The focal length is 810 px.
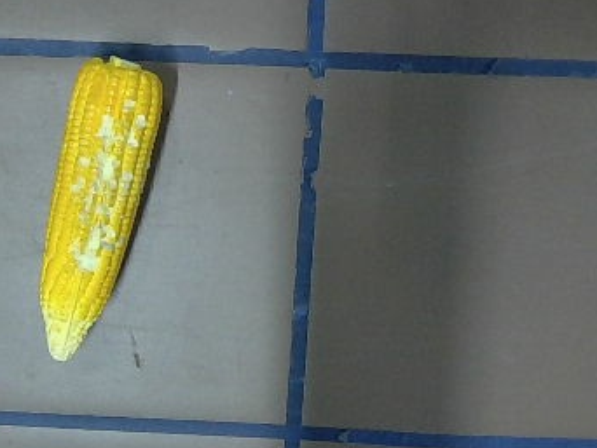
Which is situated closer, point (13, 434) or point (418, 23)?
point (418, 23)

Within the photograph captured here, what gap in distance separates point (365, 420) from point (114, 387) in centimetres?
16.4

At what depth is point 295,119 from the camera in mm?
484

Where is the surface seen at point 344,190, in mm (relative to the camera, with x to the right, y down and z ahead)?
(28, -20, 496)

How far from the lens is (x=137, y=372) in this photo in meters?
0.52

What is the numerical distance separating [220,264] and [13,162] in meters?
0.14

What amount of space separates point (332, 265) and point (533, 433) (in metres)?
0.17

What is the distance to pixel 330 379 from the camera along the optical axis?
20.66 inches

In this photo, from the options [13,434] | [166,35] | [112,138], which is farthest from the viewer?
[13,434]

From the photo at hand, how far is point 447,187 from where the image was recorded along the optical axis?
49.9cm

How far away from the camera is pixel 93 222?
1.464 ft

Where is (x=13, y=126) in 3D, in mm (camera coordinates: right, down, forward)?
(-173, -59, 475)

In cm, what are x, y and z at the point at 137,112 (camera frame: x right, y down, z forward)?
(-8.9, -6.1, 43.6)

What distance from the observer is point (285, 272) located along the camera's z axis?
50.6 centimetres

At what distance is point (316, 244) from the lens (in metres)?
0.50

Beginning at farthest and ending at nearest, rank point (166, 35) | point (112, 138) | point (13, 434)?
point (13, 434), point (166, 35), point (112, 138)

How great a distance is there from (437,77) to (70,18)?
219mm

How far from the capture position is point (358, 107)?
1.588ft

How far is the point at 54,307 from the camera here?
463 mm

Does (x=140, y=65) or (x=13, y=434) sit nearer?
(x=140, y=65)

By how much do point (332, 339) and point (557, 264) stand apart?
146mm

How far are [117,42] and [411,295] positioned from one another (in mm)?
237

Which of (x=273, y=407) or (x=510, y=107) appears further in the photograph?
(x=273, y=407)
